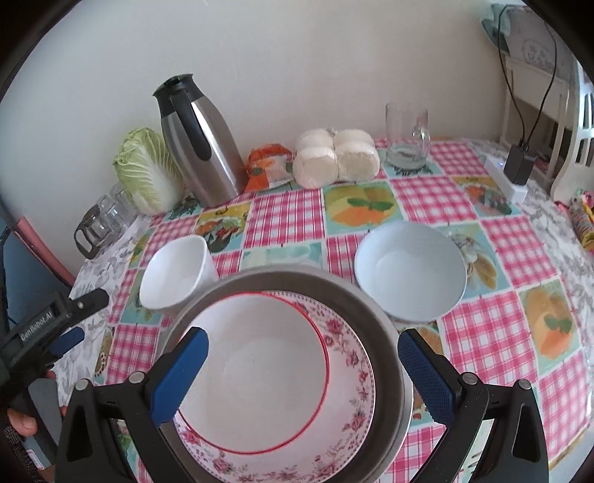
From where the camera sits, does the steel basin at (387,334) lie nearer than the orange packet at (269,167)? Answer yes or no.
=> Yes
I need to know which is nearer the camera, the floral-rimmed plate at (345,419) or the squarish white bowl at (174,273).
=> The floral-rimmed plate
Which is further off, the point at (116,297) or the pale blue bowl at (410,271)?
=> The point at (116,297)
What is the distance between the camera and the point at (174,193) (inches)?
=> 17.7 in
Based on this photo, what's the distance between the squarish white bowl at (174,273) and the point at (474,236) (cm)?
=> 44.9 cm
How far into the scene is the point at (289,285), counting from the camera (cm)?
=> 21.9 cm
